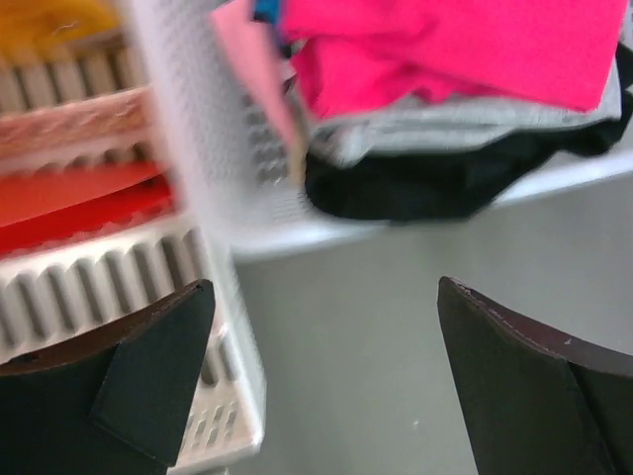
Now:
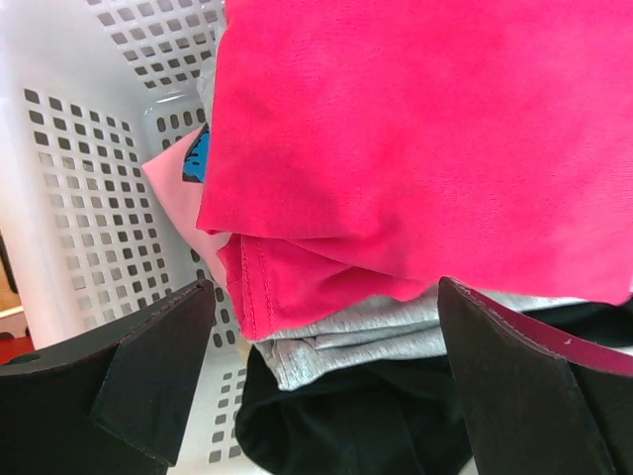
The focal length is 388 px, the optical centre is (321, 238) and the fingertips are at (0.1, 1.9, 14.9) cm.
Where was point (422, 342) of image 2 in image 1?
[452, 134]
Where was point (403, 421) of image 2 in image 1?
[430, 189]
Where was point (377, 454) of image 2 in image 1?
[412, 204]
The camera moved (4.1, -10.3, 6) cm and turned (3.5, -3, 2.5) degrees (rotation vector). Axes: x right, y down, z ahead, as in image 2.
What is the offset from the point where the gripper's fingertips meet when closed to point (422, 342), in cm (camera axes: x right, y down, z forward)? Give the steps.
In image 1: (452, 134)
Lens distortion: small
Corrected for the turn = (452, 134) rotated by (-3.5, 3, -2.5) degrees = (469, 151)
Shift in y = 151 - 342 = -191 px
Pixels from centre = 151 - 238 = -87 px
Depth = (focal length * move down - pixels from centre * move ahead) / shift = (388 * (-10.3) - (-87) * 6) / (-191) = (-3996.4 - (-522)) / (-191) = -3474.4 / (-191) = 18.2 cm
Right of the camera = (x - centre x) * depth / focal length = (422 - 321) * 18.2 / 388 = 4.7 cm
Down from the camera = (y - centre y) * depth / focal length = (342 - 238) * 18.2 / 388 = 4.9 cm
Offset = (right, down, depth) - fingertips = (4.7, 4.9, 18.2) - (0.1, 1.9, 14.9) = (4.6, 3.0, 3.3) cm
Would the fingertips close on that exact spot? no
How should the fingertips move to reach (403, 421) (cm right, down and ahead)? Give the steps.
In image 1: (430, 189)
Lens distortion: small
Corrected for the turn = (430, 189) rotated by (-3.5, 3, -2.5) degrees = (450, 207)
Shift in y = 207 - 421 = -214 px
Pixels from centre = 207 - 238 = -31 px
Depth = (focal length * move down - pixels from centre * move ahead) / shift = (388 * (-10.3) - (-31) * 6) / (-214) = (-3996.4 - (-186)) / (-214) = -3810.4 / (-214) = 17.8 cm
Right of the camera = (x - centre x) * depth / focal length = (403 - 321) * 17.8 / 388 = 3.8 cm
Down from the camera = (y - centre y) * depth / focal length = (421 - 238) * 17.8 / 388 = 8.4 cm
Offset = (right, down, depth) - fingertips = (3.8, 8.4, 17.8) - (0.1, 1.9, 14.9) = (3.7, 6.5, 2.9) cm
Would the fingertips close on that exact spot? no
